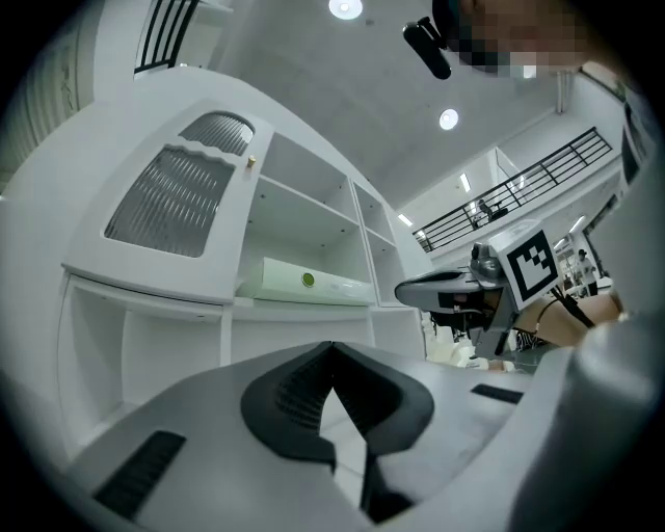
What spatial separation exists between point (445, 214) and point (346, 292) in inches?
221.45

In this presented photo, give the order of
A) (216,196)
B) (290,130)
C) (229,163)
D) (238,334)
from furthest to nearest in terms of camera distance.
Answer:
(290,130) > (238,334) > (229,163) > (216,196)

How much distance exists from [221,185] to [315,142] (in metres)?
1.432

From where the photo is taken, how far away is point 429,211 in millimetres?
4794

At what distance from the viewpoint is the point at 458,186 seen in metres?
4.044

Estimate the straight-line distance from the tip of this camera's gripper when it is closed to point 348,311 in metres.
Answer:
0.298

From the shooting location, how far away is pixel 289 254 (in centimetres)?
61.0

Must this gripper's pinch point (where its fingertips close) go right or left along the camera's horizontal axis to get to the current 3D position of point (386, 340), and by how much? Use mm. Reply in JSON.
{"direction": "right", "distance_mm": 260}

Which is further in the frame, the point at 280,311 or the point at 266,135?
the point at 266,135

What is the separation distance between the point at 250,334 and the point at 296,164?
684 millimetres

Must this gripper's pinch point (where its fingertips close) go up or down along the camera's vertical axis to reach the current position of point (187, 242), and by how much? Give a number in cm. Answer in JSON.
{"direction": "up", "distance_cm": 8.8}

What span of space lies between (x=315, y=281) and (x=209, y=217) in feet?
0.745

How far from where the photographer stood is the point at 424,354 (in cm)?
102.1

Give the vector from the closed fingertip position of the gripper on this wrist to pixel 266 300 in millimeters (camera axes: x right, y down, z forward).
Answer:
(-125, 10, 152)

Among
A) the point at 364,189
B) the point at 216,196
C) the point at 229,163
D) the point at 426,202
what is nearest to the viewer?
the point at 216,196

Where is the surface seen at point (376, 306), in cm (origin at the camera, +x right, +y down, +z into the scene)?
(13.7, 12.8, 46.9)

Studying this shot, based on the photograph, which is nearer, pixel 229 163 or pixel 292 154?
pixel 229 163

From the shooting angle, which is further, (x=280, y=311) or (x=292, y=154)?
(x=292, y=154)

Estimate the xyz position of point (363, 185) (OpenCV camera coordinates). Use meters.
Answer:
(0.324, -0.846, 1.549)

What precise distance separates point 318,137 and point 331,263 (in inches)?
60.37

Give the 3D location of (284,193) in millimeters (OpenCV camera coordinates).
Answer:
(-136, -200, 409)

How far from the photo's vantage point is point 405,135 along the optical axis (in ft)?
10.687

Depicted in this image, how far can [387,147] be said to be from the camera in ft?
11.817

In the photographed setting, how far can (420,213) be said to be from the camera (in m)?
5.087

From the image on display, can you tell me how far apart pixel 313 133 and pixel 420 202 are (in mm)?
4887

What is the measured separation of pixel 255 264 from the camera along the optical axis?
503mm

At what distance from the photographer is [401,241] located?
1.594 meters
